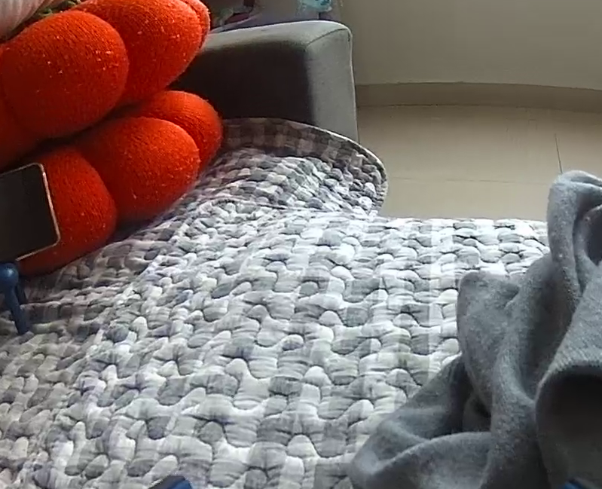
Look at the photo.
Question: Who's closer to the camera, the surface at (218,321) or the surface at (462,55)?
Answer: The surface at (218,321)

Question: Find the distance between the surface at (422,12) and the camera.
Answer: Around 2.002 m

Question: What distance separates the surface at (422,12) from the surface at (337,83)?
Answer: Around 1.468 m

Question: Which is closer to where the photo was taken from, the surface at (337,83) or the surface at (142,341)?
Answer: The surface at (142,341)

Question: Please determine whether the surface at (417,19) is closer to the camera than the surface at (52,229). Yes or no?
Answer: No

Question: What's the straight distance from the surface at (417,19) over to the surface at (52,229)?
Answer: Around 1.901 m

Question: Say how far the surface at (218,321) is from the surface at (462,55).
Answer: Around 1.962 m

